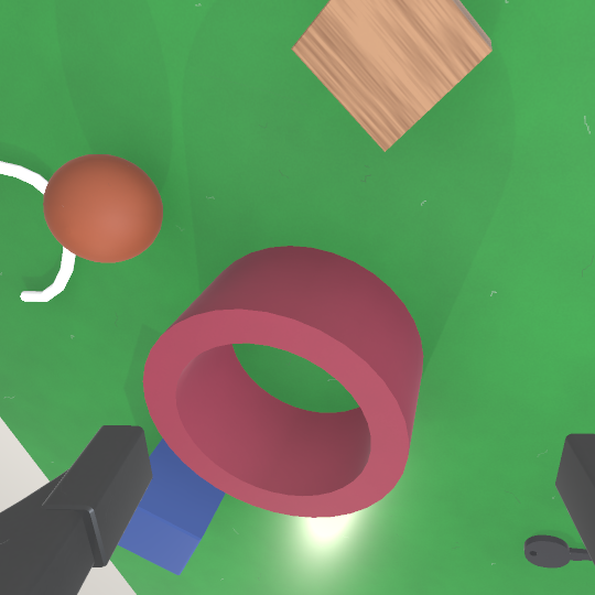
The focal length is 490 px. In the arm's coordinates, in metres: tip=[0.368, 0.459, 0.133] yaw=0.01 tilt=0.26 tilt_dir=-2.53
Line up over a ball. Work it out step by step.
Ball: at (103, 208)
Spot straight below the gripper: (408, 262)
Error right in the picture ≈ -0.101 m
Error up in the picture ≈ 0.025 m
Picture right, in the arm's axes = (cos(yaw), sin(yaw)) = (cos(0.01), sin(0.01)) = (1.000, 0.010)
Picture up, in the arm's axes = (-sin(yaw), cos(yaw)) = (-0.010, 1.000)
Move = error right × picture right + error up × picture up = -0.101 × (1.000, 0.010) + 0.025 × (-0.010, 1.000) = (-0.101, 0.024) m
Goal = tip + move = (0.368, 0.459) + (-0.101, 0.024) = (0.267, 0.483) m
Distance to move = √((-0.101)² + 0.024²) = 0.104 m
Lined up already (within 0.02 m)? 0.104 ≥ 0.02, so no
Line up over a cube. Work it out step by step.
Cube: at (171, 512)
Spot straight below the gripper: (408, 262)
Error right in the picture ≈ -0.104 m
Error up in the picture ≈ -0.133 m
Picture right, in the arm's axes = (cos(yaw), sin(yaw)) = (cos(0.01), sin(0.01)) = (1.000, 0.010)
Picture up, in the arm's axes = (-sin(yaw), cos(yaw)) = (-0.010, 1.000)
Move = error right × picture right + error up × picture up = -0.104 × (1.000, 0.010) + (-0.133) × (-0.010, 1.000) = (-0.103, -0.134) m
Goal = tip + move = (0.368, 0.459) + (-0.103, -0.134) = (0.265, 0.325) m
Distance to move = √((-0.103)² + (-0.134)²) = 0.169 m
Lined up already (within 0.02 m)? 0.169 ≥ 0.02, so no
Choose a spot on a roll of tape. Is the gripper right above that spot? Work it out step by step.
Roll of tape: at (271, 431)
Spot straight below the gripper: (408, 262)
Error right in the picture ≈ -0.056 m
Error up in the picture ≈ -0.085 m
Picture right, in the arm's axes = (cos(yaw), sin(yaw)) = (cos(0.01), sin(0.01)) = (1.000, 0.010)
Picture up, in the arm's axes = (-sin(yaw), cos(yaw)) = (-0.010, 1.000)
Move = error right × picture right + error up × picture up = -0.056 × (1.000, 0.010) + (-0.085) × (-0.010, 1.000) = (-0.055, -0.086) m
Goal = tip + move = (0.368, 0.459) + (-0.055, -0.086) = (0.313, 0.373) m
Distance to move = √((-0.055)² + (-0.086)²) = 0.102 m
Lined up (within 0.02 m)? 0.102 ≥ 0.02, so no
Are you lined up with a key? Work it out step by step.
Key: at (552, 552)
Spot straight below the gripper: (408, 262)
Error right in the picture ≈ 0.083 m
Error up in the picture ≈ -0.154 m
Picture right, in the arm's axes = (cos(yaw), sin(yaw)) = (cos(0.01), sin(0.01)) = (1.000, 0.010)
Picture up, in the arm's axes = (-sin(yaw), cos(yaw)) = (-0.010, 1.000)
Move = error right × picture right + error up × picture up = 0.083 × (1.000, 0.010) + (-0.154) × (-0.010, 1.000) = (0.085, -0.153) m
Goal = tip + move = (0.368, 0.459) + (0.085, -0.153) = (0.453, 0.306) m
Distance to move = √(0.085² + (-0.153)²) = 0.175 m
Lined up (within 0.02 m)? 0.175 ≥ 0.02, so no
